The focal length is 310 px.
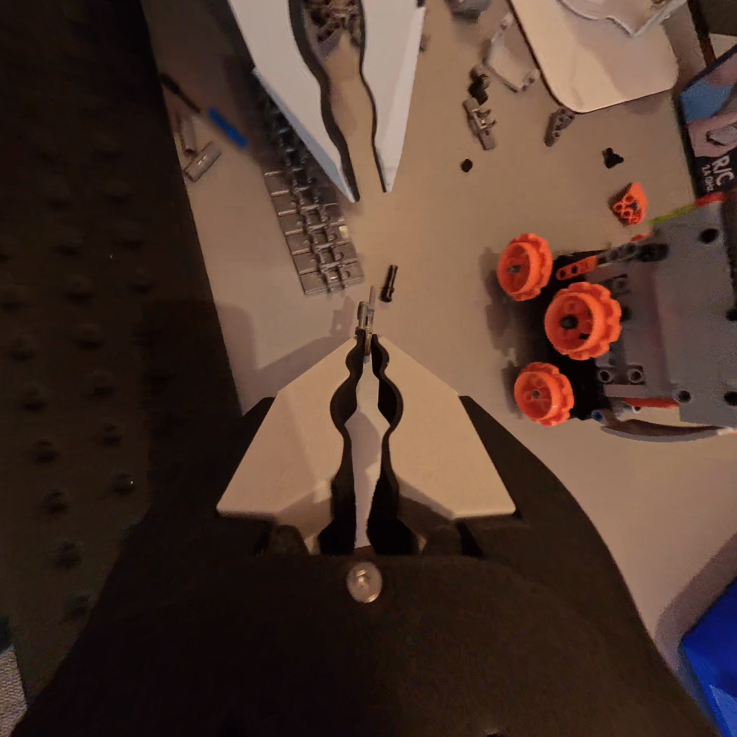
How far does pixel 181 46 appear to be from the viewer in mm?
177

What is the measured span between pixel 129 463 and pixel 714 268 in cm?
25.2

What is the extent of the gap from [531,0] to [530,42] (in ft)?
0.130

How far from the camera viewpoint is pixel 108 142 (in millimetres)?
144

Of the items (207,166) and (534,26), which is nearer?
(207,166)

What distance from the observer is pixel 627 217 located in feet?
0.831

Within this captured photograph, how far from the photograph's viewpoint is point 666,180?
27.8cm

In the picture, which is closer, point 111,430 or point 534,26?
point 111,430

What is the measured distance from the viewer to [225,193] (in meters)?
0.176

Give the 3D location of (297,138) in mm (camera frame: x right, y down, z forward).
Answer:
(-42, -136, 184)

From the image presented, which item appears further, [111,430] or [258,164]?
[258,164]

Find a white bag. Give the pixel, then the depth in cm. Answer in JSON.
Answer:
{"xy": [590, 52], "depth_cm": 26.2}

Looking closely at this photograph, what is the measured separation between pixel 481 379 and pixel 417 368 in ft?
0.382

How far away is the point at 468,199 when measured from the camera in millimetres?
219

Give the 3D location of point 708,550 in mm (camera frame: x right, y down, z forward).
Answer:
(272, 145, 247)

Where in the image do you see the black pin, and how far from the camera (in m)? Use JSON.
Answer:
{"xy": [389, 283], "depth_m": 0.191}

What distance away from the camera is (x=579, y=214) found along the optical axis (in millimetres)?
246

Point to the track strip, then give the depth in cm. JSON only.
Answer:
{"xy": [315, 239], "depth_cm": 18.1}

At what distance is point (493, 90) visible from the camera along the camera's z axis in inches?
9.24

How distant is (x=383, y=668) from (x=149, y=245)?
177 millimetres
